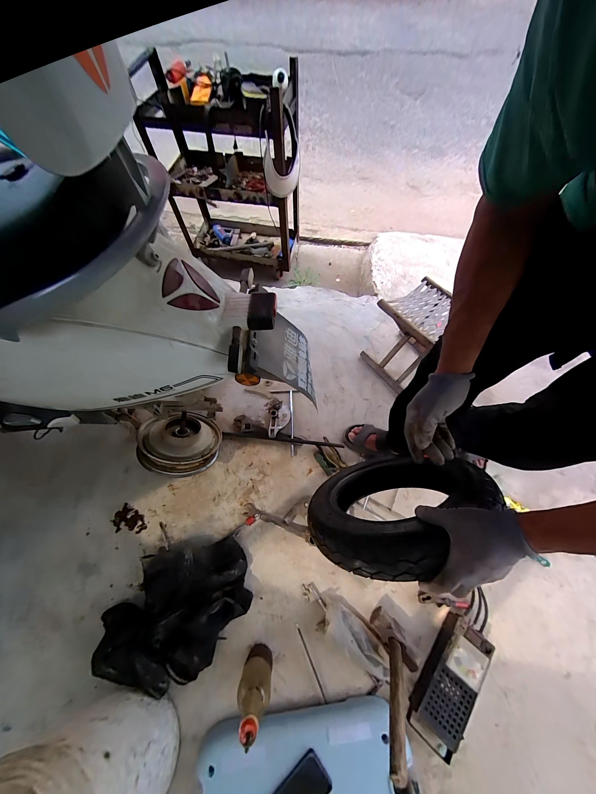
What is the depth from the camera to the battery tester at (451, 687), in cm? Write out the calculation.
Edges: (470, 625), (426, 744)
True size across the view ≈ 33.2 cm
Size in pixels = √((470 - 426)² + (744 - 625)²) = 127 px
Focal length ≈ 260 px
Distance from the camera = focal length · true size / size in pixels = 260 · 33.2 / 127 = 68.0 cm
